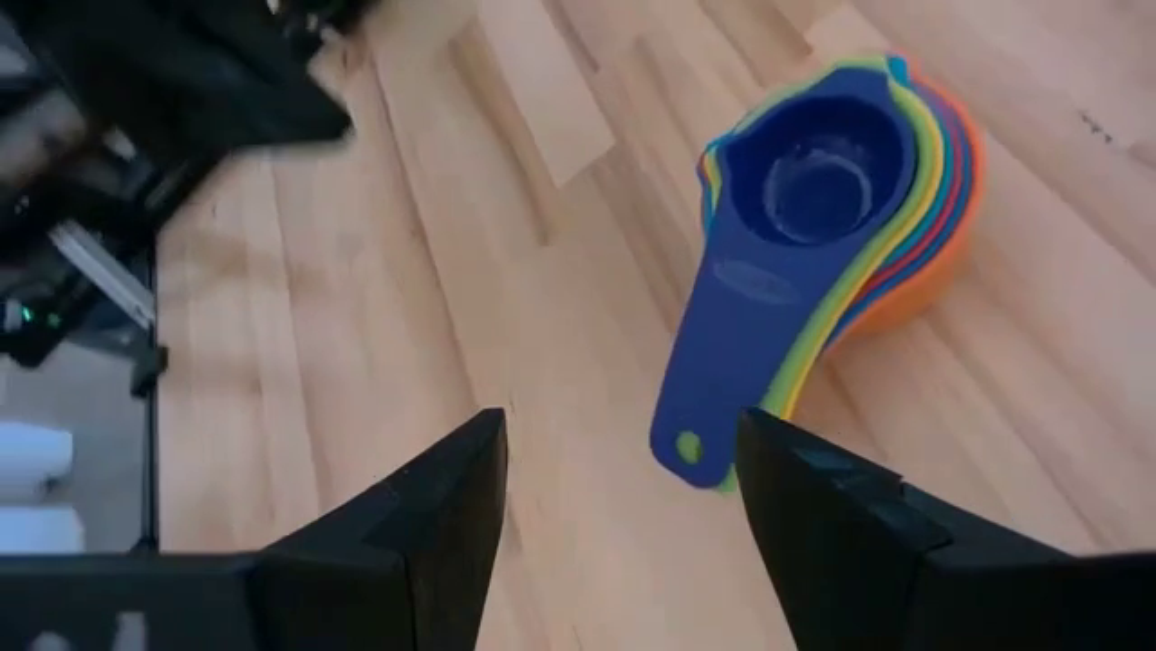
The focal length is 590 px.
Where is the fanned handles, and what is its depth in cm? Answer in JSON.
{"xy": [725, 391], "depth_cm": 17.7}
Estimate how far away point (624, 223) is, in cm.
29.4
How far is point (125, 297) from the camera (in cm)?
56.7
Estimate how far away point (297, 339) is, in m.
0.426
